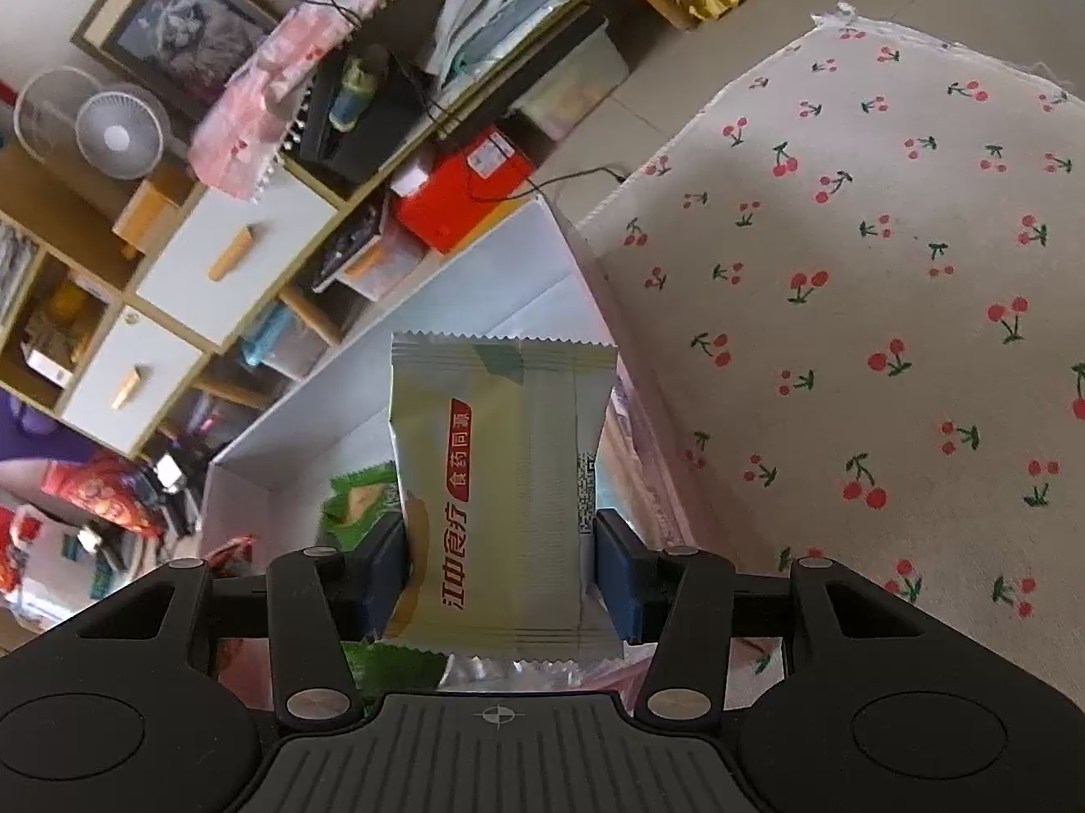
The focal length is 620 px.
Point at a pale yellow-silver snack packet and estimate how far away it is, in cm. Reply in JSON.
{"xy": [507, 492], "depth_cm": 12.1}
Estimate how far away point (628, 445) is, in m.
0.188
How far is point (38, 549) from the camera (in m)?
1.342
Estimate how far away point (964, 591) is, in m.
0.118
